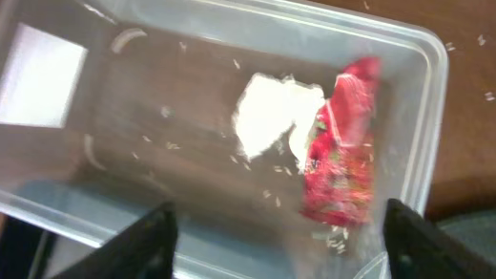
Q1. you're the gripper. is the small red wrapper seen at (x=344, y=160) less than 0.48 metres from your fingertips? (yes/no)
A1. Yes.

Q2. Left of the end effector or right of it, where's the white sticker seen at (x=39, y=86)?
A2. left

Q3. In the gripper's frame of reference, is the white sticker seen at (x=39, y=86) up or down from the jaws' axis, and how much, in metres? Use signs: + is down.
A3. 0.028

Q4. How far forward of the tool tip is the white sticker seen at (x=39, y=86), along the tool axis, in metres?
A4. 0.175

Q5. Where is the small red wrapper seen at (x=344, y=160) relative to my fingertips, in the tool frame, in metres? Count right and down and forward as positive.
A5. 0.057, 0.096, 0.164

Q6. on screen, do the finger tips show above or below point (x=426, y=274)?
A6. Above.

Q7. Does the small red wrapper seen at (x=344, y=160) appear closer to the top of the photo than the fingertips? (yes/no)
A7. Yes.

